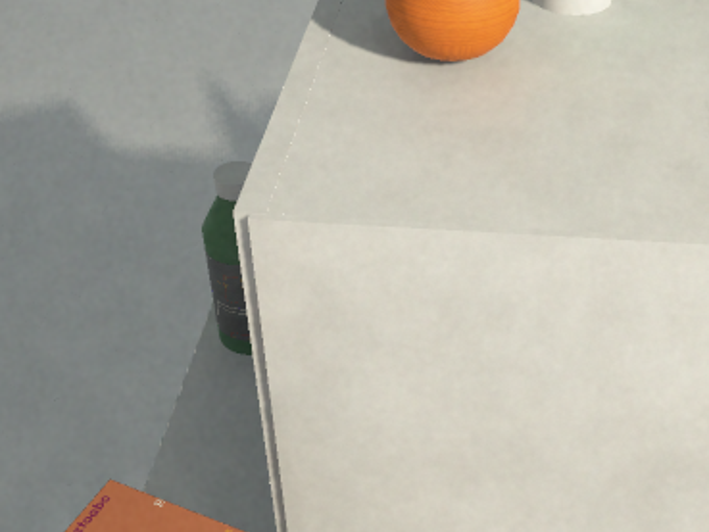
the surface at [48, 486] observed depth - 5 ft
the surface at [97, 58]–the surface at [254, 506] distance - 7 ft
camera range to the surface at [164, 363] - 6 ft
